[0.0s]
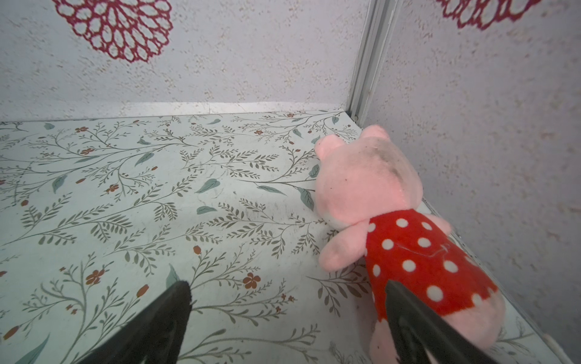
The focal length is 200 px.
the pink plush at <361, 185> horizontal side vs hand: right
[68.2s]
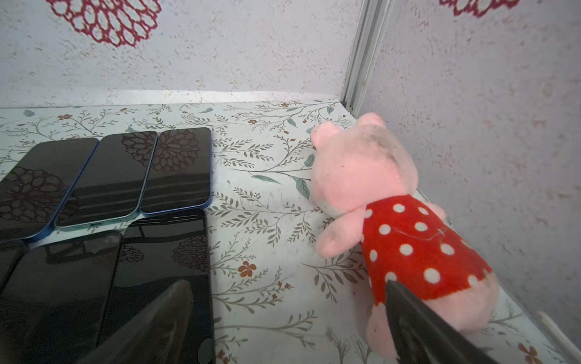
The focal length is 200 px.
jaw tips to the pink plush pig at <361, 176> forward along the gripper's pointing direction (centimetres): 9.1
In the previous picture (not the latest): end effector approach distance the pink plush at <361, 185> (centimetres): 9.1
